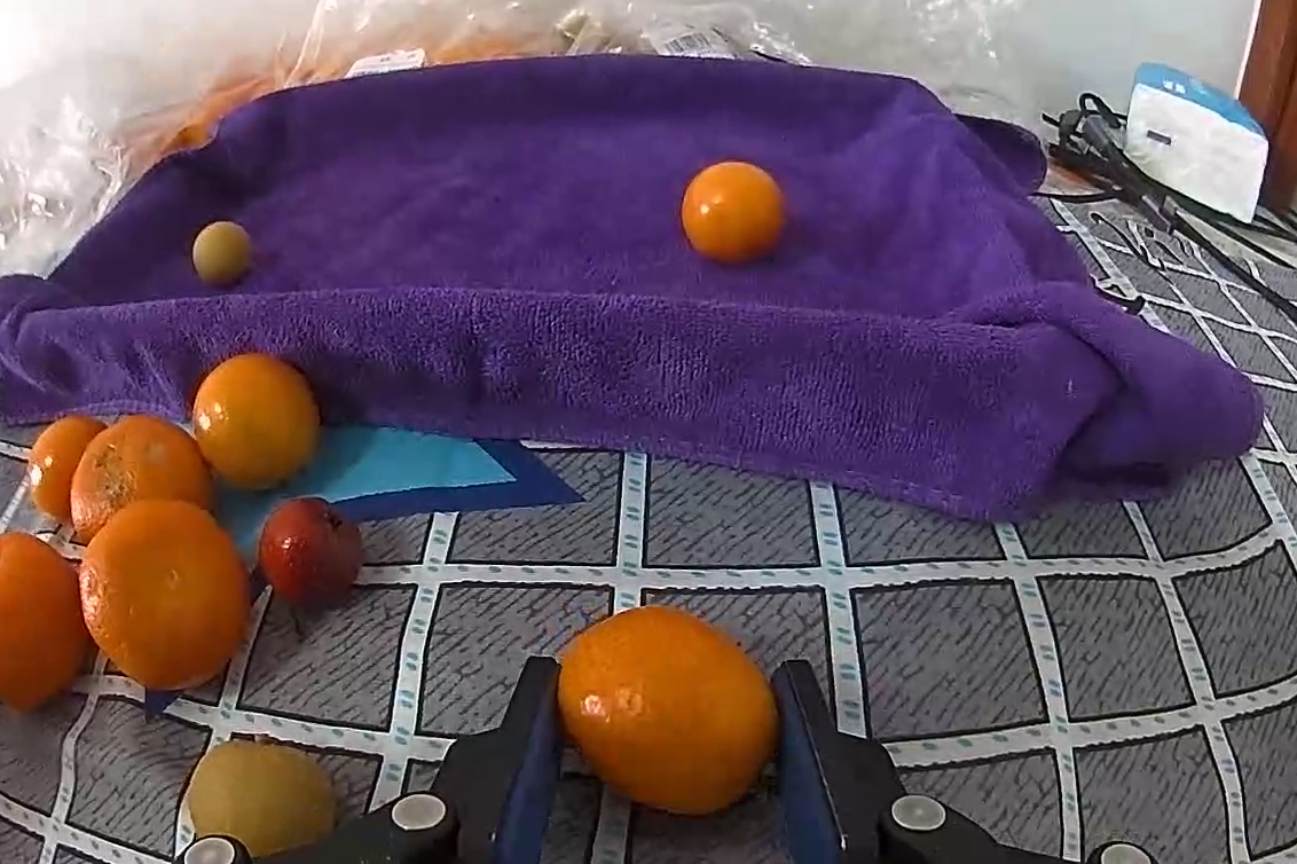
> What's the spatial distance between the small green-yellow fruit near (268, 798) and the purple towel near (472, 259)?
175 millimeters.
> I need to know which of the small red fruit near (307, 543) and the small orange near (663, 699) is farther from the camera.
The small red fruit.
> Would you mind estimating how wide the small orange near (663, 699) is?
35 millimeters.
